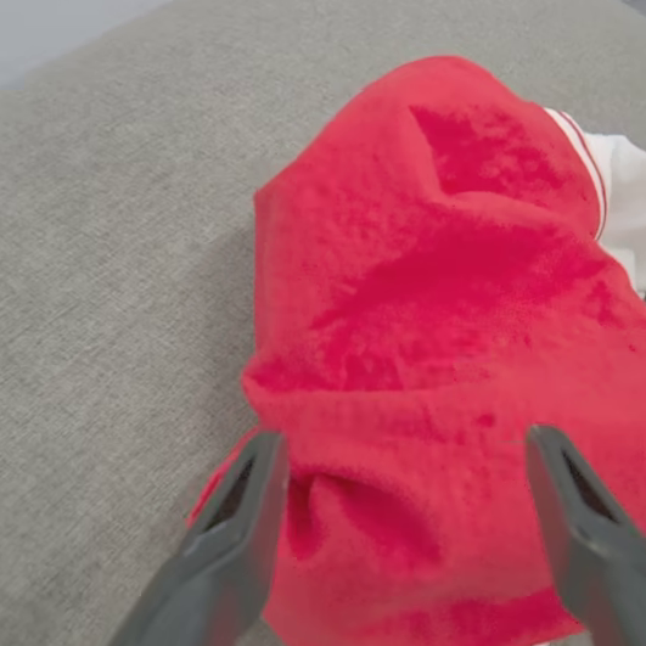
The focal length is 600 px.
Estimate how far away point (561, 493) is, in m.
0.086
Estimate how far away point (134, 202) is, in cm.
26.4
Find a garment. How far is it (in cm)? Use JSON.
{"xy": [459, 327], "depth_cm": 18.1}
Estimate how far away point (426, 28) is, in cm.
38.5
